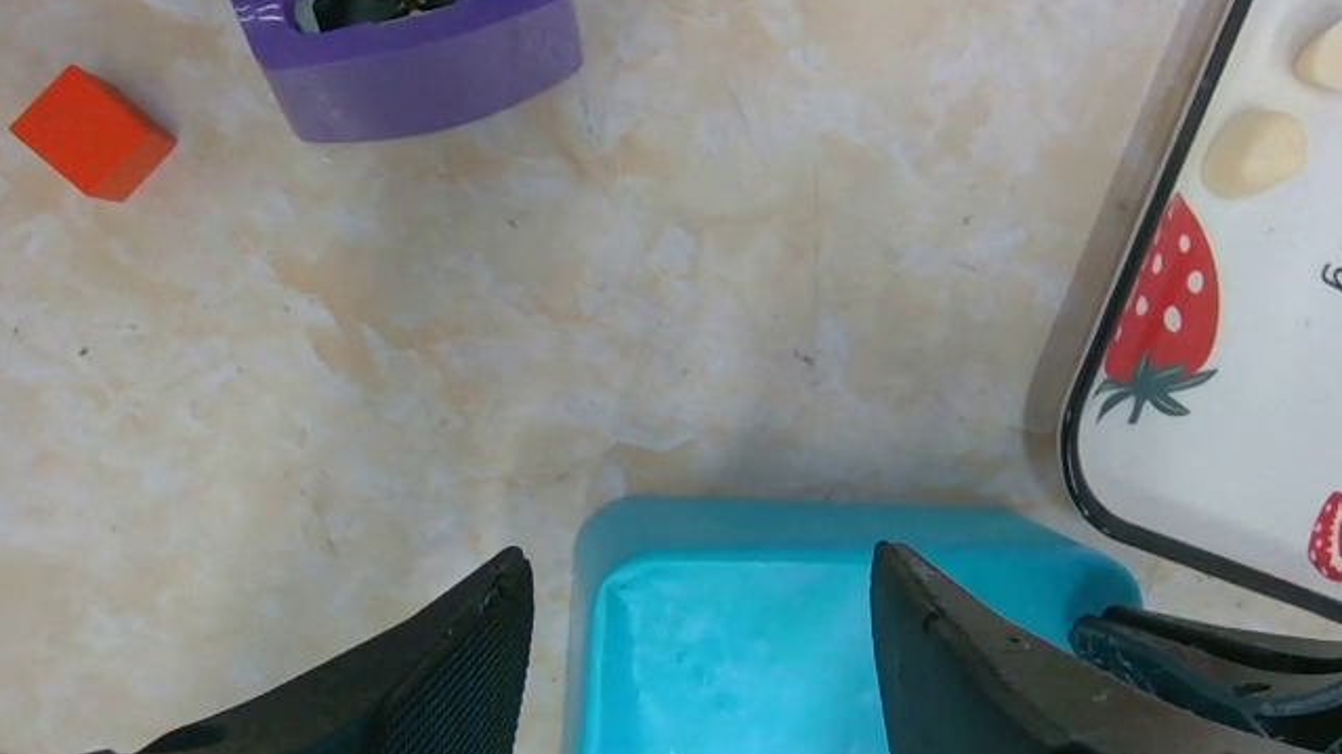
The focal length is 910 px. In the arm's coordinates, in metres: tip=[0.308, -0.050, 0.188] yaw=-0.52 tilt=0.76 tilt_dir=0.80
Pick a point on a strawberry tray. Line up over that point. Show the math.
Strawberry tray: at (1319, 412)
Where the gripper would land: (590, 439)
Gap right in the picture ≈ 0.300 m
Gap up in the picture ≈ 0.005 m
Picture right, in the arm's axes = (cos(yaw), sin(yaw)) = (cos(-0.52), sin(-0.52)) = (0.868, -0.497)
Picture up, in the arm's axes = (-sin(yaw), cos(yaw)) = (0.497, 0.868)
Move = gap right × picture right + gap up × picture up = 0.300 × (0.868, -0.497) + 0.005 × (0.497, 0.868) = (0.263, -0.145) m
Goal = tip + move = (0.308, -0.050) + (0.263, -0.145) = (0.571, -0.195) m
Distance to move = √(0.263² + (-0.145)²) = 0.300 m
Lined up to begin with (within 0.02 m)? 0.300 ≥ 0.02, so no
